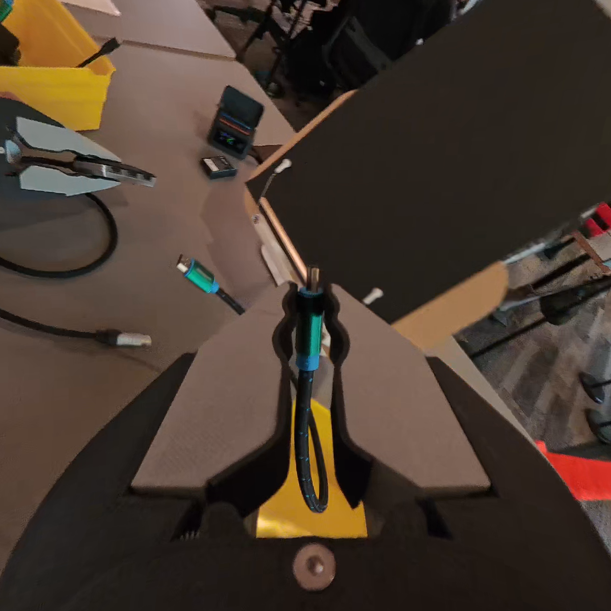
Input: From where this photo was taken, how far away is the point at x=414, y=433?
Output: Approximately 7.3 cm
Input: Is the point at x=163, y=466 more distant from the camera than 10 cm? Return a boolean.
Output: False
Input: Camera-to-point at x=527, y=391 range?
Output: Approximately 221.0 cm
